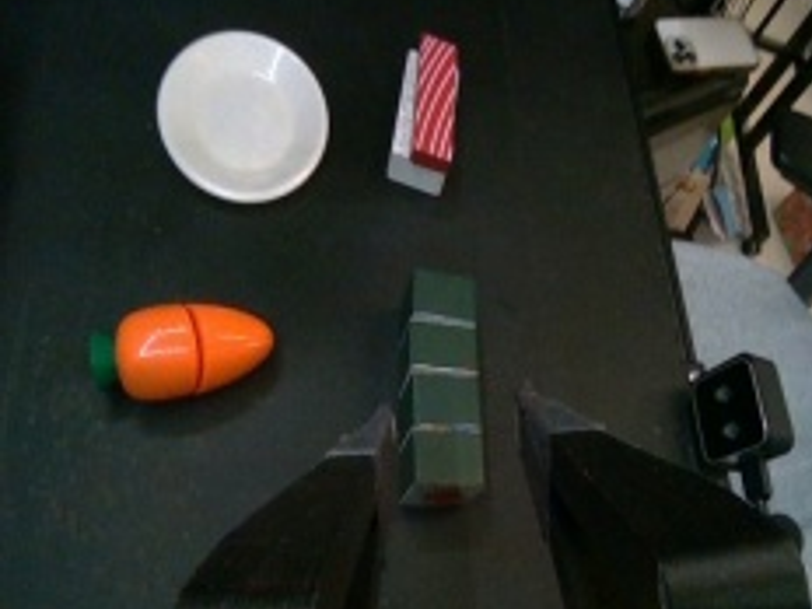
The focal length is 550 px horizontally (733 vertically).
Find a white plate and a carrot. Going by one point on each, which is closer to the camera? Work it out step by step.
White plate: pixel (250, 113), depth ≈ 36.4 cm
Carrot: pixel (190, 351), depth ≈ 27.3 cm
Comparison: 27.3 < 36.4
Answer: carrot
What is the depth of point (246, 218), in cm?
33.9
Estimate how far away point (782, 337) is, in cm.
56.7
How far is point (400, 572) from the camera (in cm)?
29.5
